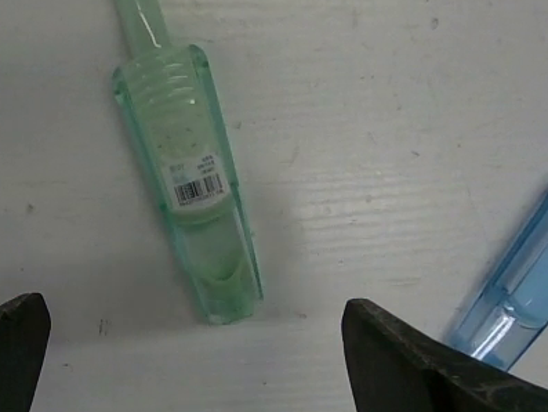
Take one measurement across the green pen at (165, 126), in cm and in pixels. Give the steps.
Actual span ~ 2.6 cm
Endpoints: (132, 136), (220, 112)
Span in pixels = sqrt((220 - 132)**2 + (136 - 112)**2) = 91 px
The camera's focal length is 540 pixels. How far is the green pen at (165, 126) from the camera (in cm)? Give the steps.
Depth = focal length * actual span / span in pixels = 540 * 2.6 / 91 = 15.4 cm
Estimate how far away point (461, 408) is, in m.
0.08
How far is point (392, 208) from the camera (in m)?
0.18
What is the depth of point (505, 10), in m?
0.16
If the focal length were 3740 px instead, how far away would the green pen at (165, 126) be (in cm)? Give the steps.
Depth = focal length * actual span / span in pixels = 3740 * 2.6 / 91 = 106.9 cm
